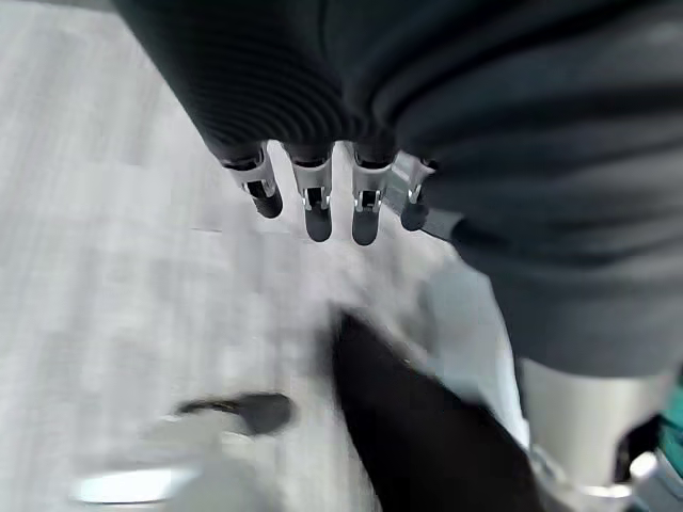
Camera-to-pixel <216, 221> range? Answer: Along the camera's viewing axis, pixel <216, 221> is 22.1 in out.
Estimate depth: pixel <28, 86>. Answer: From the lens, pixel <28, 86> is about 20.6 in away.
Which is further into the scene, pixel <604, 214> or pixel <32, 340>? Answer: Comparing how far pixel <604, 214> and pixel <32, 340> are from the camera, the farther is pixel <32, 340>.
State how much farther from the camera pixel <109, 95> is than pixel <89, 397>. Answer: The depth gap between pixel <89, 397> and the farther pixel <109, 95> is 4.7 in.
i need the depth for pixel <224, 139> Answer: Pixel <224, 139> sits 3.8 in from the camera.
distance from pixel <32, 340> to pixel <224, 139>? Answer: Taking depth into account, pixel <32, 340> and pixel <224, 139> are 20.9 in apart.
